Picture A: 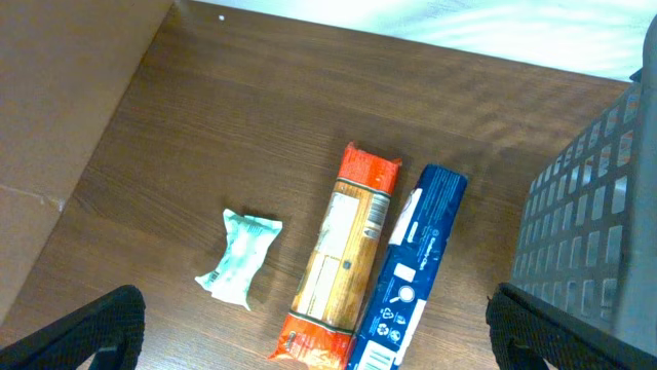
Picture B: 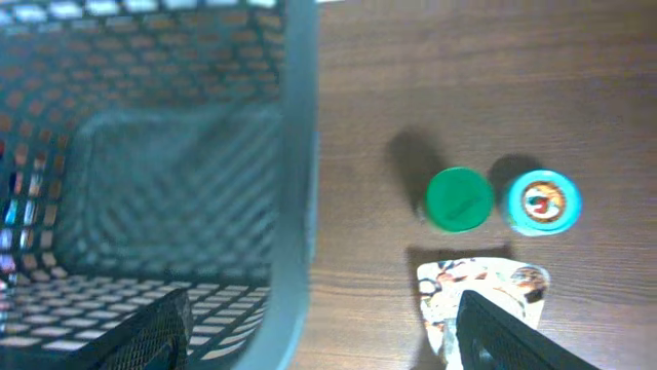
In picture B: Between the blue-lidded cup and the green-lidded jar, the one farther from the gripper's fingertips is the blue-lidded cup.
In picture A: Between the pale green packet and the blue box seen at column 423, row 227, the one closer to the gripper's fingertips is the blue box.
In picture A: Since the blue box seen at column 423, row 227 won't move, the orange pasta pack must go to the right in the image to meet it.
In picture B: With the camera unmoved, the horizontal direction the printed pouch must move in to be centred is left.
